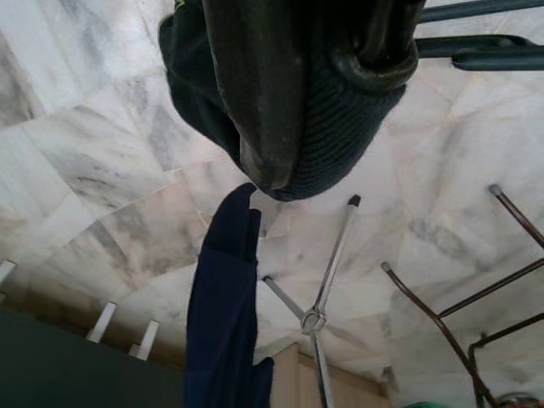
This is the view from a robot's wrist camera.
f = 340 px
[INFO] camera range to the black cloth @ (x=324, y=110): 7 centimetres.
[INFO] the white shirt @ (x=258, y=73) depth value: Not visible.
